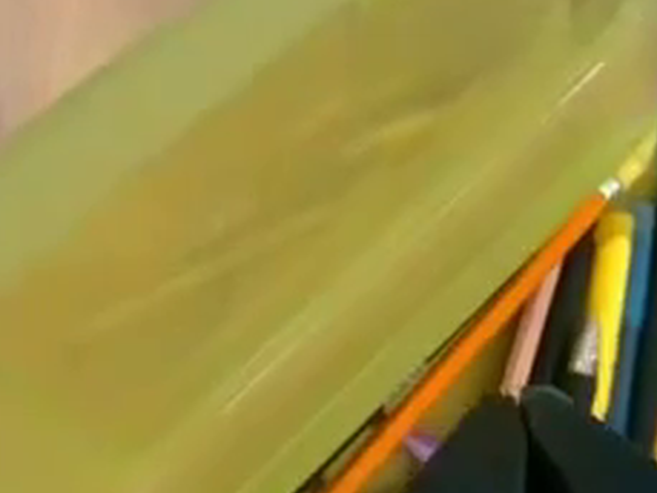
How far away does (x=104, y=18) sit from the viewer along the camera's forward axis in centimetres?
26.6

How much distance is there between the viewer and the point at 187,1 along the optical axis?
10.78 inches

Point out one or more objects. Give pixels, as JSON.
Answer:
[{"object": "lid", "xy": [305, 199]}]

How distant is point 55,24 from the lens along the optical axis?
0.859 ft

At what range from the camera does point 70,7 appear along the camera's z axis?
263 millimetres

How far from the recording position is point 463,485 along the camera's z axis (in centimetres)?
7.7

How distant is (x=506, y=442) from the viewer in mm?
87
